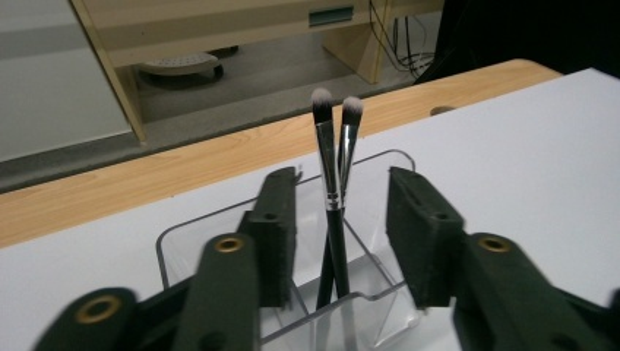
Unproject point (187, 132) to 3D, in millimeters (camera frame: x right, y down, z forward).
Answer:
(-540, -190, 1395)

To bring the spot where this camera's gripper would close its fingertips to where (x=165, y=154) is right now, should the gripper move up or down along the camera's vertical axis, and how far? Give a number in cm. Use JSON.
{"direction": "up", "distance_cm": 3.1}

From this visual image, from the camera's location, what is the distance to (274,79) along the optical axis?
1744mm

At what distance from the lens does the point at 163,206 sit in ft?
0.900

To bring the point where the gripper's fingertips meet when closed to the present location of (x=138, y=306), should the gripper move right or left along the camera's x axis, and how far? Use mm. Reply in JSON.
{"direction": "left", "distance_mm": 43}

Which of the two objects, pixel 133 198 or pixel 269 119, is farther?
pixel 269 119

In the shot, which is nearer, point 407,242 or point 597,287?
point 407,242

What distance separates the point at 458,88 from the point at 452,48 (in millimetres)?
998

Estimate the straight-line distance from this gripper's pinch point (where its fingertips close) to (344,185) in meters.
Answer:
0.042

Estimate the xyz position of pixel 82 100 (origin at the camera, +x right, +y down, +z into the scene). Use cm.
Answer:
(-81.6, -27.0, 112.8)

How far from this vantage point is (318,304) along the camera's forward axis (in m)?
0.173

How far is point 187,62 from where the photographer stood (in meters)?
1.627

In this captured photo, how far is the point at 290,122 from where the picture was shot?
404mm

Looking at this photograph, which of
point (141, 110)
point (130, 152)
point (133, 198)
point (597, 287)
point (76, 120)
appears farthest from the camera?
point (141, 110)

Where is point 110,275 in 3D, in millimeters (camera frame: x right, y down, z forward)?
(-145, 73, 228)

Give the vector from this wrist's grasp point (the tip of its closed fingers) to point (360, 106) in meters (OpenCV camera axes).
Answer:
(0.013, -0.039, 0.030)

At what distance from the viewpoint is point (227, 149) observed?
0.363 m

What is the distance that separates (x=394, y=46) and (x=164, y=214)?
1695 millimetres

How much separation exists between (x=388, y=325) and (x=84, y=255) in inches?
8.90

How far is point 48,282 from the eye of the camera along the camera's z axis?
8.82 inches

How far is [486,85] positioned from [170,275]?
1.663 feet

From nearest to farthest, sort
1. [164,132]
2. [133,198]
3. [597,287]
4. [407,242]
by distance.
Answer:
[407,242] < [597,287] < [133,198] < [164,132]

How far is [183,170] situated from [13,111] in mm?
1133

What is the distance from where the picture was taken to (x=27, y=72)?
100.3 cm

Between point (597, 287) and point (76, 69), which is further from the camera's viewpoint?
point (76, 69)

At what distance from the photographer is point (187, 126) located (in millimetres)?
1431

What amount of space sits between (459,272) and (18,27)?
4.345ft
